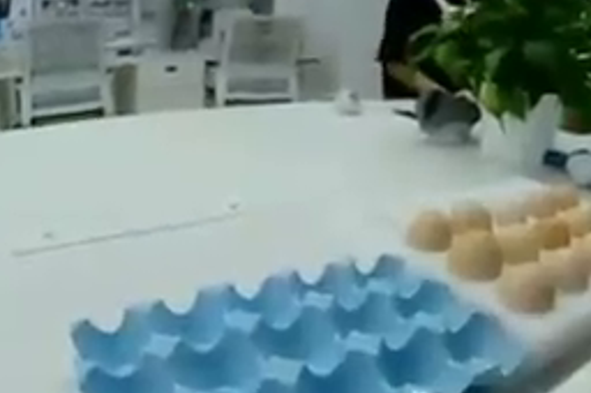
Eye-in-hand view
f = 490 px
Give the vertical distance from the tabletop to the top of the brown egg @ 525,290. 2.0 in
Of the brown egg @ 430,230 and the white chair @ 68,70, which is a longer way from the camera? the white chair
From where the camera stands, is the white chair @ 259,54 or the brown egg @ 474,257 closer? the brown egg
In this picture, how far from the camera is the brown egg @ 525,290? 12.1 in
